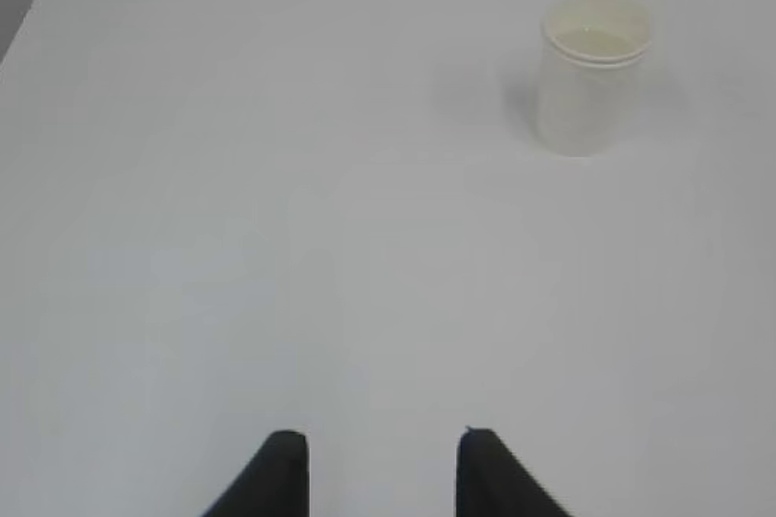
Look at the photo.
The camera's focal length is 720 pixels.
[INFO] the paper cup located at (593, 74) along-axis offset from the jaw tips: 36.4cm
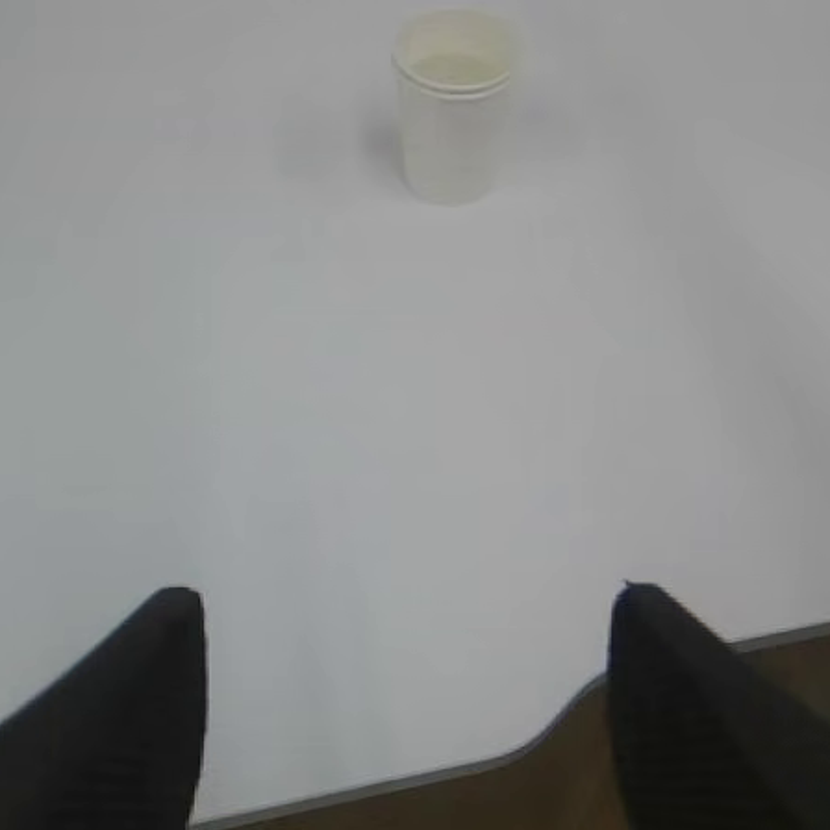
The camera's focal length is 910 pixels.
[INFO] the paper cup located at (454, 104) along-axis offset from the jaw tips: 39.9cm
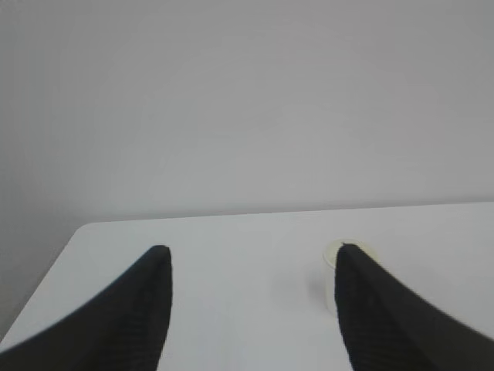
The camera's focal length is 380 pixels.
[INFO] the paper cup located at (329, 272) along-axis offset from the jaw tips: 31.6cm
